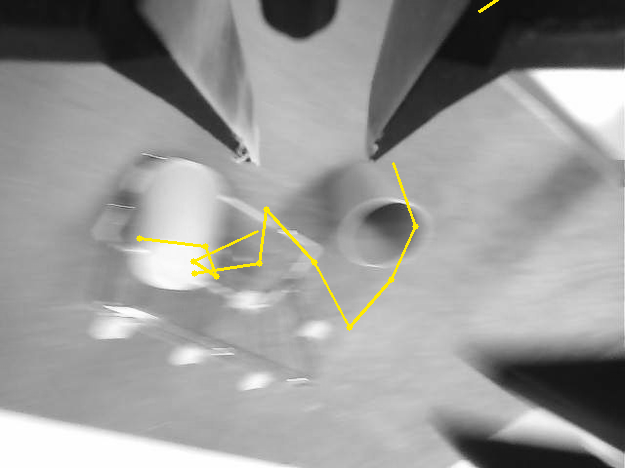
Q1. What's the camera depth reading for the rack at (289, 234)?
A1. The rack at (289, 234) sits about 0.543m away.

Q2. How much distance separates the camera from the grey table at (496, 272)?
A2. Close to 0.633m.

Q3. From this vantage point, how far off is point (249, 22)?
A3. I'd estimate 0.401m.

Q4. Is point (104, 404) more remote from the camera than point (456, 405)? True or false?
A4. False

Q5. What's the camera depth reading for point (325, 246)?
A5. 0.562m or so.

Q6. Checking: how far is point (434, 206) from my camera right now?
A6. The camera is 0.550m from point (434, 206).

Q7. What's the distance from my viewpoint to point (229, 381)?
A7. Somewhere near 0.689m.

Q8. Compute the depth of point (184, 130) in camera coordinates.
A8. Somewhere near 0.448m.

